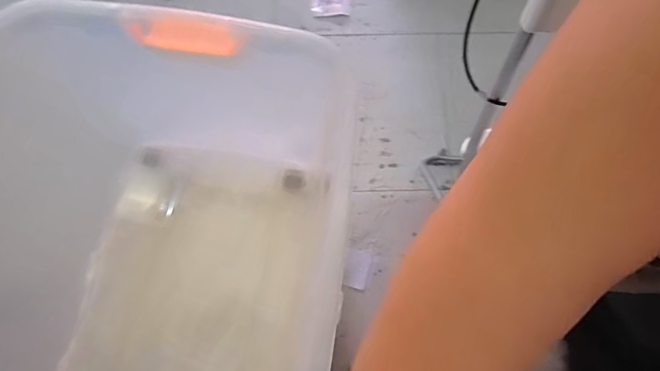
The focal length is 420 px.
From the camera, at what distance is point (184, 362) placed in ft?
2.326

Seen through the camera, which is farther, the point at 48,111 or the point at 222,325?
the point at 48,111

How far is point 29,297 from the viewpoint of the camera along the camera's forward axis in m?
1.141

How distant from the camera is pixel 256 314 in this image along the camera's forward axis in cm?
73.0

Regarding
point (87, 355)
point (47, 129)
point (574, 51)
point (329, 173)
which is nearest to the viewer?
point (574, 51)

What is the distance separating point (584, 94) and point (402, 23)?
1.175 metres

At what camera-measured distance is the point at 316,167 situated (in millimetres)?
1101

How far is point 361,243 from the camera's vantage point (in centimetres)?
107.1

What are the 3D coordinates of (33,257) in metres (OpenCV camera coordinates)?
(-0.831, 0.201, 1.179)

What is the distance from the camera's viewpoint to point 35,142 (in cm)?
122.6

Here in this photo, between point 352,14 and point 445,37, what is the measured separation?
0.914 ft

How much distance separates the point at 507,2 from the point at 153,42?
39.97 inches

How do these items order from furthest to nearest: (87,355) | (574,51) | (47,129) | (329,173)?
(47,129) > (329,173) > (87,355) > (574,51)

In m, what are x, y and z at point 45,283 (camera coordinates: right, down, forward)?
(-0.794, 0.273, 1.178)

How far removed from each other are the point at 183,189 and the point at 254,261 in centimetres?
18.4

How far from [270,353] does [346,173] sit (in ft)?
1.710

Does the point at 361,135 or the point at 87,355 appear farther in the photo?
the point at 361,135

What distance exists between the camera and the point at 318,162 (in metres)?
1.102

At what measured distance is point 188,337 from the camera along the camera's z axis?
71.9 cm

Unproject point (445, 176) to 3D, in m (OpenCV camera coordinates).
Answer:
(0.298, -0.025, 1.108)

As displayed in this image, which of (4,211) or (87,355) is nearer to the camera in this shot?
(87,355)

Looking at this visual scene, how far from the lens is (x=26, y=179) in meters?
1.206

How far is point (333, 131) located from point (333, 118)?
1.47 inches
